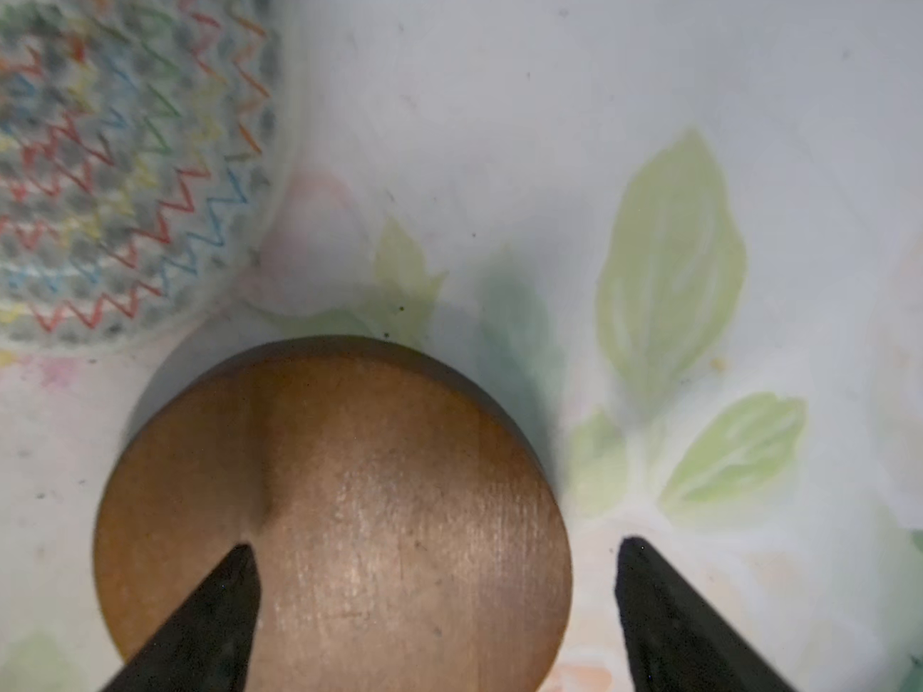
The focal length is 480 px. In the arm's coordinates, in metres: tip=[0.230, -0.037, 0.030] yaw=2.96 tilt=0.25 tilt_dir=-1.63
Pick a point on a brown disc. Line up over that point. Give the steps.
Brown disc: at (367, 458)
Going straight down, the gripper lands at: (430, 531)
Error right in the image ≈ -0.013 m
Error up in the image ≈ 0.016 m
Image right, in the arm's axes = (cos(yaw), sin(yaw)) = (cos(2.96), sin(2.96)) = (-0.984, 0.181)
Image up, in the arm's axes = (-sin(yaw), cos(yaw)) = (-0.181, -0.984)
Move = error right × image right + error up × image up = -0.013 × (-0.984, 0.181) + 0.016 × (-0.181, -0.984) = (0.010, -0.018) m
Goal = tip + move = (0.230, -0.037) + (0.010, -0.018) = (0.240, -0.055) m
Distance to move = √(0.010² + (-0.018)²) = 0.021 m
Lined up before moving (within 0.02 m)? 0.021 ≥ 0.02, so no
